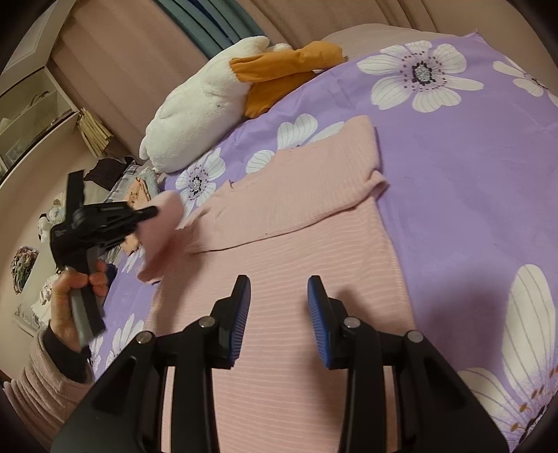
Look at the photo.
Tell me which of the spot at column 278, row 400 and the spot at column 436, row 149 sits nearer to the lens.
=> The spot at column 278, row 400, it seems.
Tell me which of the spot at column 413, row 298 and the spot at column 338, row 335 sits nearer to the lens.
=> The spot at column 338, row 335, it seems.
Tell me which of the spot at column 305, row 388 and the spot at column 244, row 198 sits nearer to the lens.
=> The spot at column 305, row 388, it seems.
